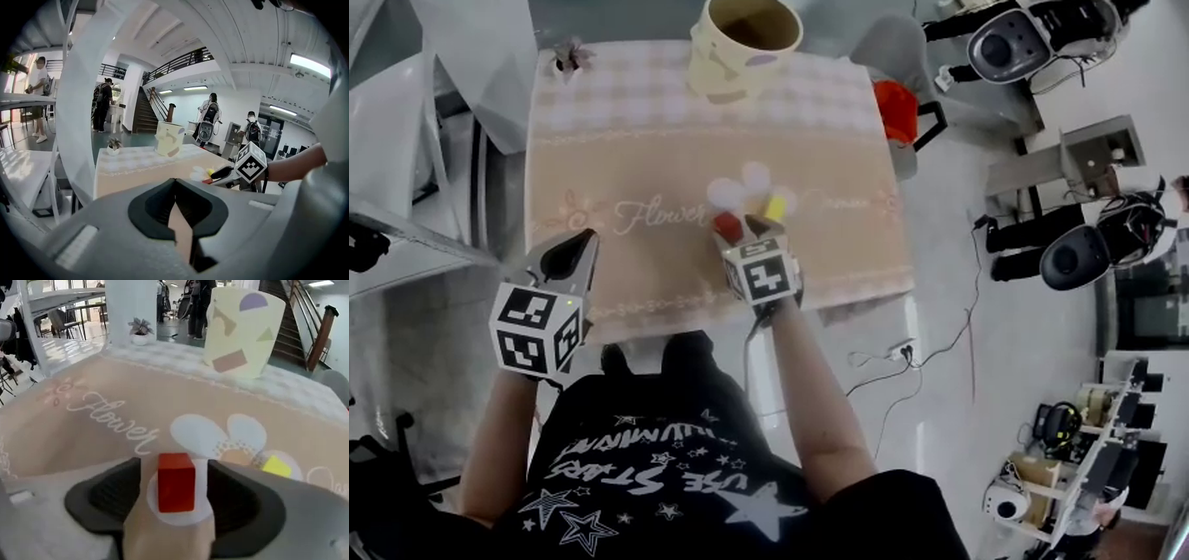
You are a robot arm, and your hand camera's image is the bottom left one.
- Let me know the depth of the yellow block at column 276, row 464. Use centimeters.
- About 12.2 cm
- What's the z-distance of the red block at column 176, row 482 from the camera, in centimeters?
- About 10.6 cm
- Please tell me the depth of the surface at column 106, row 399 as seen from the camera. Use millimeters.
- About 203 mm
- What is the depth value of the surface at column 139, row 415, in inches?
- About 7.2 in
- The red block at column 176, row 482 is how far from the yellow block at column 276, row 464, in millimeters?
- About 109 mm
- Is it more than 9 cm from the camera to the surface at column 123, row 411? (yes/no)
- Yes
